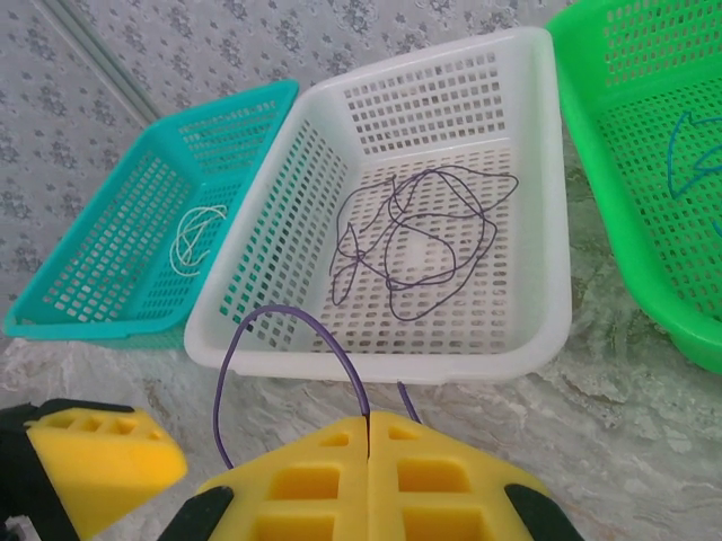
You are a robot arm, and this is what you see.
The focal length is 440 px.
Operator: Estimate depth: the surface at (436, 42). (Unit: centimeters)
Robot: approximately 59.4 cm
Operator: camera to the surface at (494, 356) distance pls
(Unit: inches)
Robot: approximately 8.9 in
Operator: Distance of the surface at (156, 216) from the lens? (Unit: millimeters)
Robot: approximately 602 mm
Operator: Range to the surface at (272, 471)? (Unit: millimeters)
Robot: approximately 69 mm
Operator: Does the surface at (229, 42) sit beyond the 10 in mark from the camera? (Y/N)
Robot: Y
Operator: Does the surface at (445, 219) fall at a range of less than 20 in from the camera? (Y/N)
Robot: Y
